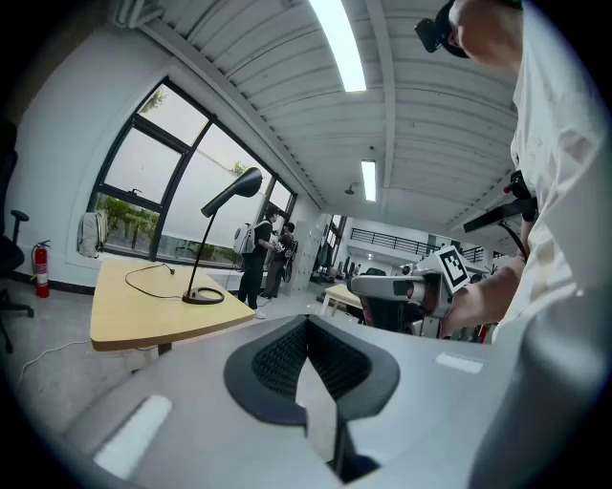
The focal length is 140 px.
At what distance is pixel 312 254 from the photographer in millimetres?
3931

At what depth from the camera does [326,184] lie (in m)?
3.474

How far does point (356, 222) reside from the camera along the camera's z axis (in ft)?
18.296

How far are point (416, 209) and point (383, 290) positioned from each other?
13.222ft

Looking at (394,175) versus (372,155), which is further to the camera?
(394,175)

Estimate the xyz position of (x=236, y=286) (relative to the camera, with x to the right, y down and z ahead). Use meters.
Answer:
(-1.213, 0.753, 2.402)

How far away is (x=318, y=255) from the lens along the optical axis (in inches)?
189.62

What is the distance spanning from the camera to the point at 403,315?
0.603 feet

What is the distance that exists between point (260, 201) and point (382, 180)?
2520 millimetres

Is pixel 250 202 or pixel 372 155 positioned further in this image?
pixel 250 202

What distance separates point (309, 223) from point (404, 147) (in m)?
2.488

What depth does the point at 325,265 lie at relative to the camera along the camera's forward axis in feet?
16.258

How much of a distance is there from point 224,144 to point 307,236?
8.284 ft

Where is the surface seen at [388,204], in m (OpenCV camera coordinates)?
(2.169, -1.016, 3.356)

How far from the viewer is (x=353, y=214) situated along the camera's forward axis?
14.109 ft

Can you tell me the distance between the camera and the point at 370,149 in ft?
6.295

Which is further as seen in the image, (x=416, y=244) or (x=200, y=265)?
(x=416, y=244)

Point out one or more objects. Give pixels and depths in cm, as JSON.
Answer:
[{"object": "lamp", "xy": [232, 191], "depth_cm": 54.5}]
